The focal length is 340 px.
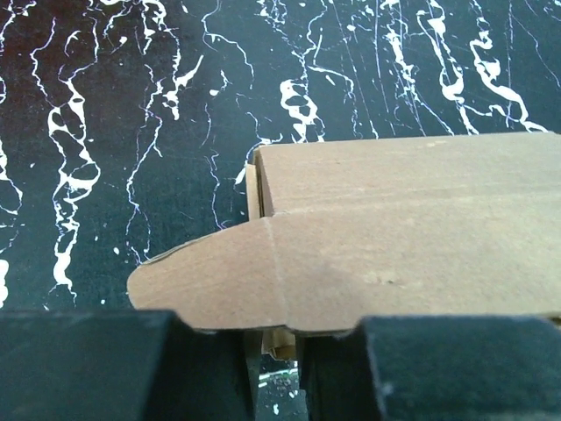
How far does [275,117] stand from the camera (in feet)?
0.82

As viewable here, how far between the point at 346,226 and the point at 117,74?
0.787ft

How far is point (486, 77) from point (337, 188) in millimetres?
243

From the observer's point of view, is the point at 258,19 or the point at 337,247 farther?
the point at 258,19

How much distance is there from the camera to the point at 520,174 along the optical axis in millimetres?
126

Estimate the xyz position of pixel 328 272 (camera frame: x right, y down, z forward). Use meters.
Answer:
(0.011, 0.014, 0.081)

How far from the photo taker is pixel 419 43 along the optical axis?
29.1 centimetres

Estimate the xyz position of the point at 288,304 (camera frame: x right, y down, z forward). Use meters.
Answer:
(0.002, 0.020, 0.074)

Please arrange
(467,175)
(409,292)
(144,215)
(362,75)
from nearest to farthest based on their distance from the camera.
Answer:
(409,292), (467,175), (144,215), (362,75)

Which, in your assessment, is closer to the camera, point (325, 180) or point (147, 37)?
point (325, 180)

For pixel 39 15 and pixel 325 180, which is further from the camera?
pixel 39 15

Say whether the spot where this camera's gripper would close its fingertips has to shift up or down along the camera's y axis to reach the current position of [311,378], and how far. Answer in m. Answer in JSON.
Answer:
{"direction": "down", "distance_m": 0.019}

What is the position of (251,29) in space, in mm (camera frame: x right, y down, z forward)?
(-26, -154, 284)

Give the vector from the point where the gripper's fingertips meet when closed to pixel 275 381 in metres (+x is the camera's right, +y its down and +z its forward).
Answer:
(-0.001, 0.074, 0.040)

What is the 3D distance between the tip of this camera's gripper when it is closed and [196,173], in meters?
0.11

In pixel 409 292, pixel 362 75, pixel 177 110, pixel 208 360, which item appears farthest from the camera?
pixel 362 75

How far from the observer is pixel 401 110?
0.26 meters

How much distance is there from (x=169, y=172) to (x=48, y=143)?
86 mm

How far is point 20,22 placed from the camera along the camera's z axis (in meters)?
0.27

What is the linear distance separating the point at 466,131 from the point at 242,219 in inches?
7.20

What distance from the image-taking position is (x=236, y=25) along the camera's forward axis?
284 millimetres

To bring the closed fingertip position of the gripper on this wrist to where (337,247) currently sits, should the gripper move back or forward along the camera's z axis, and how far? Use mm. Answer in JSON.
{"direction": "back", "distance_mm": 61}

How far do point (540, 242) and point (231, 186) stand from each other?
172 mm

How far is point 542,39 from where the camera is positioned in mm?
305

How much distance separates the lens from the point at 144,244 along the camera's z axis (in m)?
0.21

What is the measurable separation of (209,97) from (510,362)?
0.834ft

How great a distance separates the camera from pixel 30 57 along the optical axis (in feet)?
0.84
